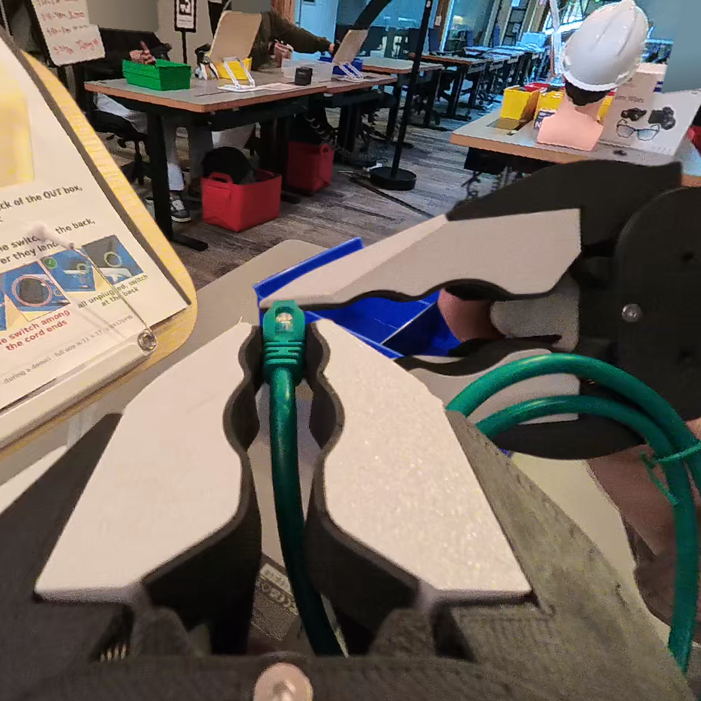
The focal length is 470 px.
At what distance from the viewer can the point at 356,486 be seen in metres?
0.078

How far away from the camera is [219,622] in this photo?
0.296 meters

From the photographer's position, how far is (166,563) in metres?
0.062

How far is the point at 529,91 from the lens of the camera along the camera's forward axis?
208.4 cm

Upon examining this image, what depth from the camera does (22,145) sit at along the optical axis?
27.0 centimetres

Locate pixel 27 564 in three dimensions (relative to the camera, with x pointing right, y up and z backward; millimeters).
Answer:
(-45, -30, -59)

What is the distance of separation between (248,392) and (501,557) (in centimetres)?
5.7

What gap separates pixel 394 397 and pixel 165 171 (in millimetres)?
2634

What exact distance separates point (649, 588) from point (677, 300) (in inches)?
7.80

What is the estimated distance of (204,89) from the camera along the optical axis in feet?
7.780

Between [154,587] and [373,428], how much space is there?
0.047 m

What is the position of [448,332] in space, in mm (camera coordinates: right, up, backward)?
(115, 22, -620)

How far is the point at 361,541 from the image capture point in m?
0.069

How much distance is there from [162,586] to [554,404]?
0.133 meters

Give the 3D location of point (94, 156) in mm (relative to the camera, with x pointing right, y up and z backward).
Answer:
(-178, 134, -309)

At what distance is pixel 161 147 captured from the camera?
2303mm

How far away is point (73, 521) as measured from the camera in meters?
0.066
